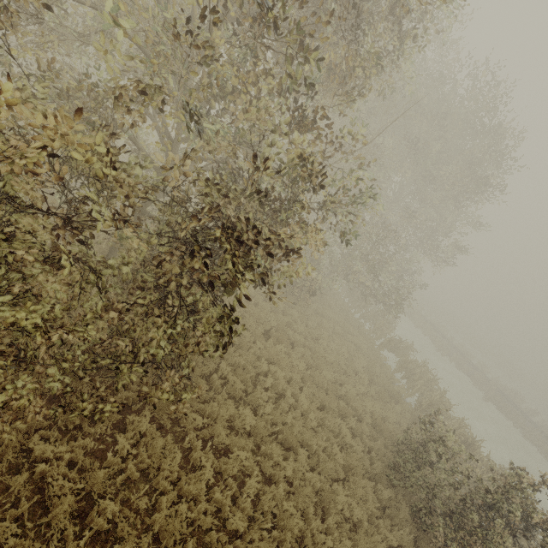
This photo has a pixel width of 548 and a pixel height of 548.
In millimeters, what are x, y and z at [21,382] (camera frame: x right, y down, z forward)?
(-3485, 1497, 3787)

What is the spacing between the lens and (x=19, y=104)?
218 cm

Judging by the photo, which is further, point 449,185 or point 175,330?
point 449,185

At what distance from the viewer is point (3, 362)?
151 inches

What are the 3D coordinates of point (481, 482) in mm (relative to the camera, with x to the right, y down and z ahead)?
(5986, 6010, 7898)

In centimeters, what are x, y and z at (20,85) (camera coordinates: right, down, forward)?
(-300, -224, 325)

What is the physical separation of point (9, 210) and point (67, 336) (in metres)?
1.38

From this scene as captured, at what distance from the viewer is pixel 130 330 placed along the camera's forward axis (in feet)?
16.7

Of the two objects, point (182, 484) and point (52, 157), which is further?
point (182, 484)

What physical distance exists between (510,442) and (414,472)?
2355 cm

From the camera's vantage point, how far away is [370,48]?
499 centimetres

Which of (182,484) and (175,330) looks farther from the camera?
(182,484)

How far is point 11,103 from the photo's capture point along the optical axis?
215 cm

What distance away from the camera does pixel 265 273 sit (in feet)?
11.9

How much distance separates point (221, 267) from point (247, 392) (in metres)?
6.54

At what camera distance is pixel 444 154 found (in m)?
13.9

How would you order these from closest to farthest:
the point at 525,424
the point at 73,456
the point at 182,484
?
the point at 73,456 < the point at 182,484 < the point at 525,424

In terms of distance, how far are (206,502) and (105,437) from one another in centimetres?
259

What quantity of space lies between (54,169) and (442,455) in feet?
37.7

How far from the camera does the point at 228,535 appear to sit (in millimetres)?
5750

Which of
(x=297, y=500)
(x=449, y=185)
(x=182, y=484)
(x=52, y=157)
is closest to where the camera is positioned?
(x=52, y=157)

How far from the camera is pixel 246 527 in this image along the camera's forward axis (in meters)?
5.86
